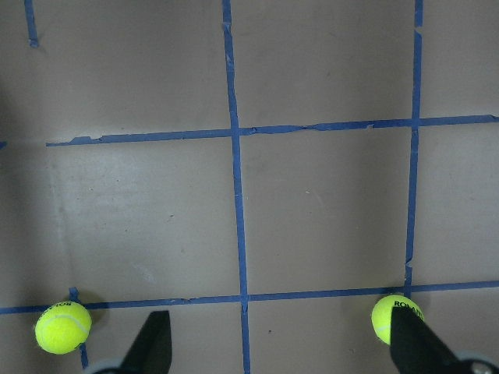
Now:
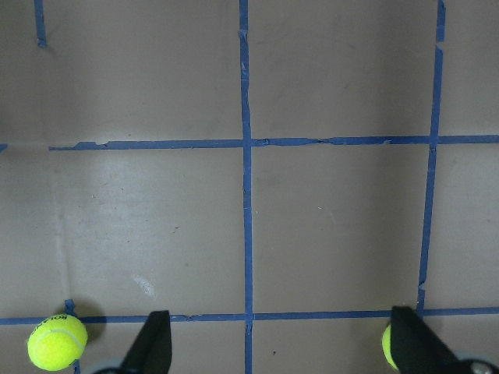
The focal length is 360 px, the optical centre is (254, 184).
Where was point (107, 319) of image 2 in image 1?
[109, 304]
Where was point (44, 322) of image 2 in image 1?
[49, 308]
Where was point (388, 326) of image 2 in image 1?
[377, 303]
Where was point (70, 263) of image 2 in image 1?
[72, 253]
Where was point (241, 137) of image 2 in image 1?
[229, 127]
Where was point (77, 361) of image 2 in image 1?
[83, 345]
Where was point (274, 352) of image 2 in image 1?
[269, 331]
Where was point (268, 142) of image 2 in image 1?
[255, 130]
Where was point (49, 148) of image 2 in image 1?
[46, 144]
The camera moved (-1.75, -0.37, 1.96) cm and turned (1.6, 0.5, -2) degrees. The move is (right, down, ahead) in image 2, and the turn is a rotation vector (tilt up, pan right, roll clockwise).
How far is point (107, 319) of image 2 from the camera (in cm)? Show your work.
Same point in image 1: (109, 304)
Lens distortion: small
With the camera's turn undone = (109, 304) rotated by (-1.6, -0.5, 2) degrees = (100, 310)
Parallax in y = 310 - 319 = -9 px, too small to triangulate
Depth by eye ≈ 49.3 cm
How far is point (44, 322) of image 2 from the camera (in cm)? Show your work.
Same point in image 1: (49, 308)
Lens distortion: small
With the camera's turn undone = (49, 308) rotated by (-1.6, -0.5, 2) degrees = (38, 313)
Parallax in y = 313 - 322 = -9 px, too small to triangulate
Depth by eye ≈ 45.0 cm
